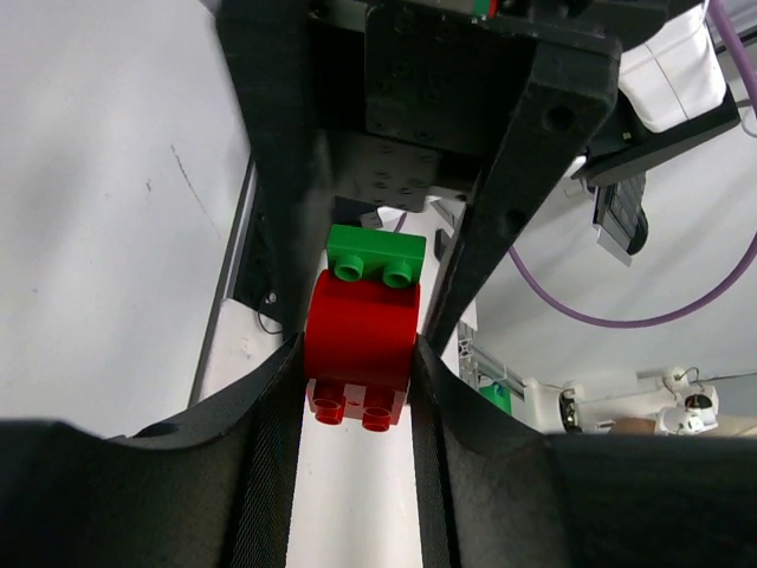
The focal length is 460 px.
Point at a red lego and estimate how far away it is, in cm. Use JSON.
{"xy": [363, 320], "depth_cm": 13.2}
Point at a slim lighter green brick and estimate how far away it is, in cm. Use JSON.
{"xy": [361, 253], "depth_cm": 14.2}
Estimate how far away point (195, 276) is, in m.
0.431
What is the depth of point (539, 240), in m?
1.177
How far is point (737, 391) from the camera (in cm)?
164.9
